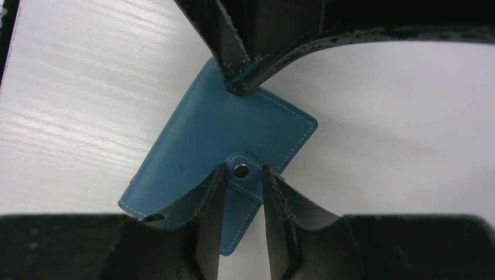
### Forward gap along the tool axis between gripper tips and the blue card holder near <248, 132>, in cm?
1.6 cm.

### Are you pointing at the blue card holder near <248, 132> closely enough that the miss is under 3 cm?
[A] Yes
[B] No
[A] Yes

